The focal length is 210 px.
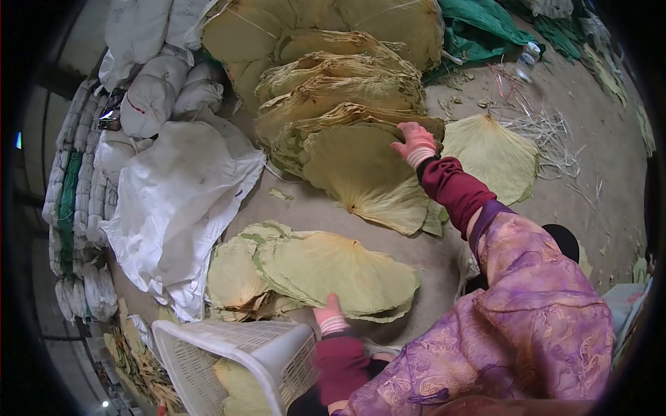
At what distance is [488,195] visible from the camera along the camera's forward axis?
30.3cm

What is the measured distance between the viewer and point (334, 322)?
0.404 m

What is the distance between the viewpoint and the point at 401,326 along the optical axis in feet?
1.974

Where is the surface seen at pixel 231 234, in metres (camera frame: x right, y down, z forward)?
(-0.450, 0.122, 0.825)

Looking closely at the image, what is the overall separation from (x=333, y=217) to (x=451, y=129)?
52.3cm

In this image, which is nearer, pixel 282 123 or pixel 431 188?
pixel 431 188

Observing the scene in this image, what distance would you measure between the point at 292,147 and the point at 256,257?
34.8cm

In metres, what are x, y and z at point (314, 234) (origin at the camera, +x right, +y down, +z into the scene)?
(-0.070, 0.091, 0.664)

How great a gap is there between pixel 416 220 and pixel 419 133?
27.8cm

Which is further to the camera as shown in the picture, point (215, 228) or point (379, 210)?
point (215, 228)

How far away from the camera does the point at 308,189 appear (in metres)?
0.764

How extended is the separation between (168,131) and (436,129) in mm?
1169

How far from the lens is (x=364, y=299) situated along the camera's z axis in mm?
476

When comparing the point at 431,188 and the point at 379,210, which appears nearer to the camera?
the point at 431,188

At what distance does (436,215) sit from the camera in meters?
0.616

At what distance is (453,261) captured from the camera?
587 millimetres

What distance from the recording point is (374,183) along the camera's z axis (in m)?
0.645

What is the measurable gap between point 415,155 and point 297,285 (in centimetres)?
42.4

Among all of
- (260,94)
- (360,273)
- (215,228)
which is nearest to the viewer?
(360,273)

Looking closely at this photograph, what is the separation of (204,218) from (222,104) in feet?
2.034

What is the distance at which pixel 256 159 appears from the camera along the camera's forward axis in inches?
32.80

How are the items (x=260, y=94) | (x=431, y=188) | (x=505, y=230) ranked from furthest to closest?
(x=260, y=94) → (x=431, y=188) → (x=505, y=230)

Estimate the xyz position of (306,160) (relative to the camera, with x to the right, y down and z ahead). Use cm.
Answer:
(-9.5, -14.0, 65.1)
